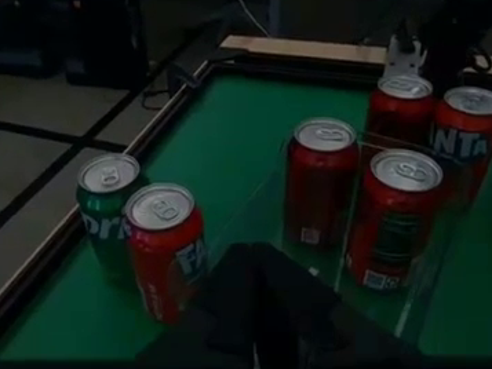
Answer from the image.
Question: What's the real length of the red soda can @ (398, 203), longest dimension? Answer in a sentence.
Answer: Measured end to end, the red soda can @ (398, 203) is approximately 5.1 inches.

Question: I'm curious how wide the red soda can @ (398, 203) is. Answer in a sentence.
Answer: From the image, the width of the red soda can @ (398, 203) is estimated at 2.3 inches.

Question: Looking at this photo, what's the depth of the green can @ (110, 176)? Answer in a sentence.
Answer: The distance between the camera and the green can @ (110, 176) comes out to 15.3 inches.

